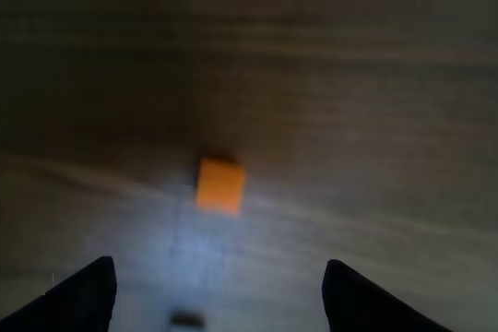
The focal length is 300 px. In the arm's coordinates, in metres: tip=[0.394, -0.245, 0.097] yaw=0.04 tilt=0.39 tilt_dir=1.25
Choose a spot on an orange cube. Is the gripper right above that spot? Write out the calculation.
Orange cube: at (221, 185)
Going straight down, the gripper lands at: (203, 204)
Error right in the picture ~ 0.010 m
Error up in the picture ~ 0.017 m
Picture right, in the arm's axes = (cos(yaw), sin(yaw)) = (cos(0.04), sin(0.04)) = (0.999, 0.040)
Picture up, in the arm's axes = (-sin(yaw), cos(yaw)) = (-0.040, 0.999)
Move = error right * picture right + error up * picture up = 0.010 * (0.999, 0.040) + 0.017 * (-0.040, 0.999) = (0.009, 0.017) m
New position = tip + move = (0.394, -0.245) + (0.009, 0.017) = (0.403, -0.228) m
Length of the move = sqrt(0.009**2 + 0.017**2) = 0.019 m
Lined up (within 0.02 m)? 0.019 < 0.02, so yes
